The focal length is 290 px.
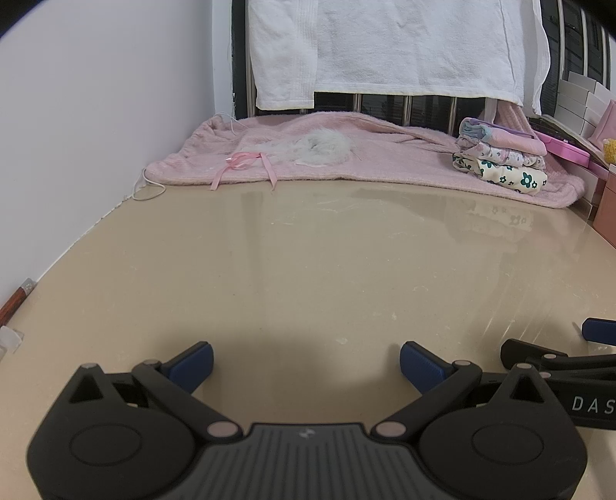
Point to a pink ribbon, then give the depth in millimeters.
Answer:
(243, 157), 438 millimeters

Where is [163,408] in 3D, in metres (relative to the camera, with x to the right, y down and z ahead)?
(-0.041, 0.037, 0.067)

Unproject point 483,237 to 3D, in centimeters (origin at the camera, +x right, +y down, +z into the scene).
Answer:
(19.3, -4.2, 26.8)

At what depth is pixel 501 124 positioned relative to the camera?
506 millimetres

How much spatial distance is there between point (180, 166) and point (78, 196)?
196 mm

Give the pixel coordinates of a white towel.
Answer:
(385, 46)

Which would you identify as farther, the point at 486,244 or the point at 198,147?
the point at 198,147

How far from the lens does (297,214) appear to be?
30.9 centimetres

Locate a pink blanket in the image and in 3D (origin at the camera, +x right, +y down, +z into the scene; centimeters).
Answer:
(385, 153), at (14.3, -22.4, 47.4)

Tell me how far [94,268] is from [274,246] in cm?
19.2

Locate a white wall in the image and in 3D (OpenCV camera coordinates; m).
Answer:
(96, 134), at (-0.303, -0.204, 0.288)

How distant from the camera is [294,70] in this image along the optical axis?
50.8 centimetres

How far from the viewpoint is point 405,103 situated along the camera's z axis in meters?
0.604

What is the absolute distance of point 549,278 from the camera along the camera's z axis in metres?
0.209

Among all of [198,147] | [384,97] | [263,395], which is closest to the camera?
[263,395]

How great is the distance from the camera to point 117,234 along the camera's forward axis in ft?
0.949

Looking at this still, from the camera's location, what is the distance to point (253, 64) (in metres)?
0.508

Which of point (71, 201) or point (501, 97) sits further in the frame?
point (501, 97)

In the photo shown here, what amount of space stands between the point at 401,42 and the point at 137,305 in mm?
709

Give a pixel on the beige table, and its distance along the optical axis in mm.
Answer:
(308, 262), 230 mm

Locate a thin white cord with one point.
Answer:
(148,189)

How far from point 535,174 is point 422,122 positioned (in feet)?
1.197

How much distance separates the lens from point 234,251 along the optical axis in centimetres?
25.0
